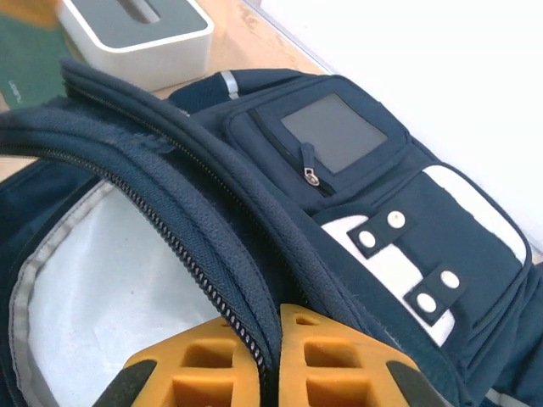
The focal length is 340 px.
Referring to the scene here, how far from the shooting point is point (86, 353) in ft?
0.651

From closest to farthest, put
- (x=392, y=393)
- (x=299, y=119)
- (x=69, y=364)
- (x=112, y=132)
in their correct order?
(x=392, y=393) → (x=112, y=132) → (x=69, y=364) → (x=299, y=119)

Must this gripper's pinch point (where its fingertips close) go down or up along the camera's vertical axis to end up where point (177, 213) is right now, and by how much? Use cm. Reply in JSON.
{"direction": "up", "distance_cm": 3.1}

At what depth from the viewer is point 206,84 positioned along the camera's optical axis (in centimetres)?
32.2

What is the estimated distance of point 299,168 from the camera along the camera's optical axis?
0.277 meters

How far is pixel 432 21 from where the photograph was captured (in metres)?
0.415

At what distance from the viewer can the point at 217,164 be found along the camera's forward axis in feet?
0.282

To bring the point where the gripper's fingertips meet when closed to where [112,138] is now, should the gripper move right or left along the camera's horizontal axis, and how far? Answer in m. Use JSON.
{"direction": "left", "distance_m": 0.037}

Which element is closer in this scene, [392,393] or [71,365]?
[392,393]

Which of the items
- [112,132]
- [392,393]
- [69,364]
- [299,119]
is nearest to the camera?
[392,393]

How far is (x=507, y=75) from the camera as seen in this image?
39.1cm

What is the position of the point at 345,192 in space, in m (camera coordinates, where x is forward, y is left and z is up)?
(0.272, -0.062, 0.008)

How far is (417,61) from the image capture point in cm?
45.4

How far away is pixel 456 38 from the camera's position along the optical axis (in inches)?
16.01

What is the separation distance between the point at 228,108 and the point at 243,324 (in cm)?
25.9

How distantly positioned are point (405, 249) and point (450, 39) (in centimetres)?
31.6

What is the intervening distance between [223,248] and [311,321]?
3.1 cm

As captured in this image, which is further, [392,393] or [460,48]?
[460,48]

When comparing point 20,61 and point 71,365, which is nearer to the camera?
point 71,365

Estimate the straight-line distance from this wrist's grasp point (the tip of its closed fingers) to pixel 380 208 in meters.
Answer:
0.190

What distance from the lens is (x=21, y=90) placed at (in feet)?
1.049

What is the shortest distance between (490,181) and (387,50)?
0.782 ft

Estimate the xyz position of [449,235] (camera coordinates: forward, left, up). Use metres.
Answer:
(0.259, -0.140, -0.026)

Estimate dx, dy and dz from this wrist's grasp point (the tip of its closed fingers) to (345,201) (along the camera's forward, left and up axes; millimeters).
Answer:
(173, -60, 34)

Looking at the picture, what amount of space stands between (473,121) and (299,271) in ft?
1.542

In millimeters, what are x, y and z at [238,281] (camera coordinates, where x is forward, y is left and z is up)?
(65, 6, -15)
